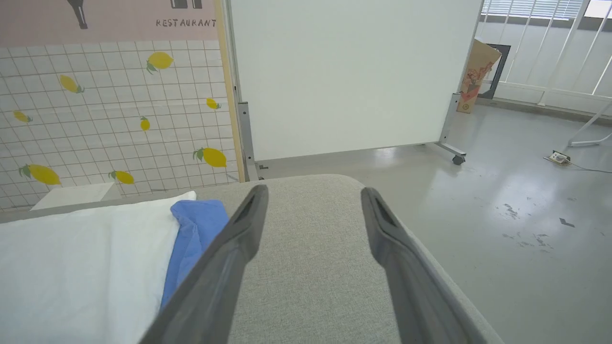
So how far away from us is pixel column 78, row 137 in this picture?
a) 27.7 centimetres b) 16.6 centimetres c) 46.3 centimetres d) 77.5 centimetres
d
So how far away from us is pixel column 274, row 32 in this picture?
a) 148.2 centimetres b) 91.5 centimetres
b
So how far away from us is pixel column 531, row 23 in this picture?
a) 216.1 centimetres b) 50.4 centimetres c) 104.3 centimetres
a
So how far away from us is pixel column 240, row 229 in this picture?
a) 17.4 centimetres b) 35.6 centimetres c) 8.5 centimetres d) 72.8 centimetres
c
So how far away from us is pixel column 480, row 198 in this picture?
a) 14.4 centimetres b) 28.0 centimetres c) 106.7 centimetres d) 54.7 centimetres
c
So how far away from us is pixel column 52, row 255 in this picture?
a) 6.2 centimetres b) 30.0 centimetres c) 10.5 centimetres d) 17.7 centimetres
b
